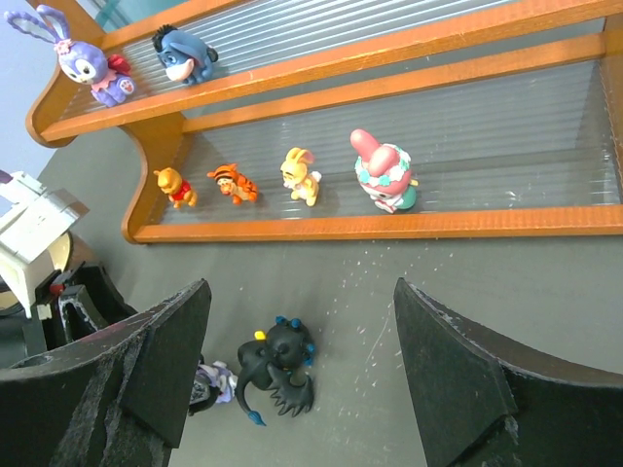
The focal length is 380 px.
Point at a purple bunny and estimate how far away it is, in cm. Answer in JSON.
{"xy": [83, 60], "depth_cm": 29.6}
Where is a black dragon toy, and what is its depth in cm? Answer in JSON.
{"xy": [269, 359], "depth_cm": 29.5}
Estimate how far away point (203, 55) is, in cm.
28.0
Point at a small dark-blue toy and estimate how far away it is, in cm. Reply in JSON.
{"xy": [187, 58], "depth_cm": 27.1}
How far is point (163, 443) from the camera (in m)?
0.102
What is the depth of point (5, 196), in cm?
22.6
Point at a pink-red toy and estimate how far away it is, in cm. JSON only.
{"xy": [382, 165], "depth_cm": 28.0}
